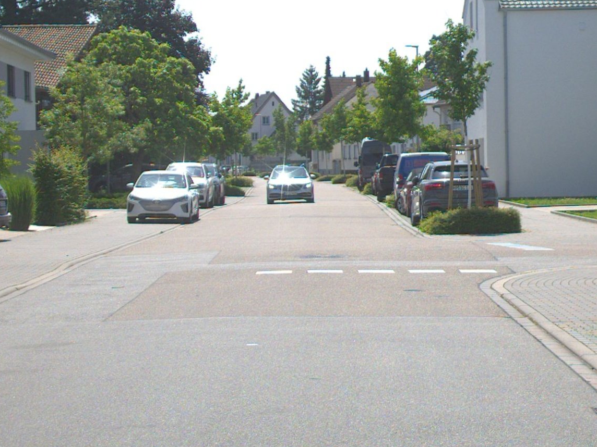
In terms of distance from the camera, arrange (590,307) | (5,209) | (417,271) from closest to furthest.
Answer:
1. (590,307)
2. (417,271)
3. (5,209)

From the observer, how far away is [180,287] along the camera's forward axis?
880 inches

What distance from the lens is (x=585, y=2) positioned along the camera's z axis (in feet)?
223

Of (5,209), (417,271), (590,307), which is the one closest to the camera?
(590,307)

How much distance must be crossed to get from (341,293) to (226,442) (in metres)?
10.8

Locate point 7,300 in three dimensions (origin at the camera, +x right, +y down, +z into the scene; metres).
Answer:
(-3.44, 0.90, 21.28)

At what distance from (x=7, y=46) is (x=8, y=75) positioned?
1.06m

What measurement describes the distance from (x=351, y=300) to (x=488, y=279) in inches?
144

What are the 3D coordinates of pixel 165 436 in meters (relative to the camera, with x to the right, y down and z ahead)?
(-0.75, 1.20, 10.17)

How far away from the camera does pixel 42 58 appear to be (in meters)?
73.6

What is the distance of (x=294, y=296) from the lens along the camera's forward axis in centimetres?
2020

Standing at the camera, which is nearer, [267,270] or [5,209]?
[267,270]

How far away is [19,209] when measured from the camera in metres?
37.3

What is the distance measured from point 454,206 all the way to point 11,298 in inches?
721

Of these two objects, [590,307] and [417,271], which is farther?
[417,271]

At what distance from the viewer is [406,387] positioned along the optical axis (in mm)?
12273

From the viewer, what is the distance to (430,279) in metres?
22.6

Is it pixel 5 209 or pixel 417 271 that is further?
pixel 5 209

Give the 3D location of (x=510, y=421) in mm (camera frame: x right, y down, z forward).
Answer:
(1269, 1181, 10708)

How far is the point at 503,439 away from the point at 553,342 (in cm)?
554

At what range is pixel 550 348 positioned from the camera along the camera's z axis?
14.9 m

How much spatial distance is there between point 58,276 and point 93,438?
15.3 m

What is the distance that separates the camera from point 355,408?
36.8 ft
